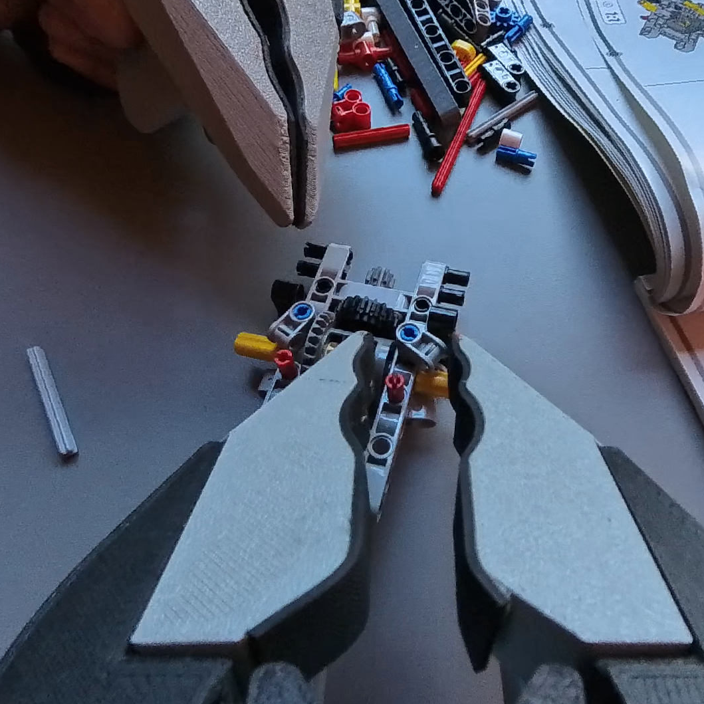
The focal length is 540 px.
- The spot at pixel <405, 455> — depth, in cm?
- 16.3 cm.
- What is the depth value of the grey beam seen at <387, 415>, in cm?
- 14.9 cm.
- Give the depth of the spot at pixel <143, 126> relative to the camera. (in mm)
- 177 mm.
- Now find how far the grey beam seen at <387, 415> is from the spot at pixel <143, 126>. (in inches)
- 4.5 in.
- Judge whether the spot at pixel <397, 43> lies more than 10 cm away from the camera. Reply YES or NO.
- YES.
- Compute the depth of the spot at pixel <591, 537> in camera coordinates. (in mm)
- 72 mm.
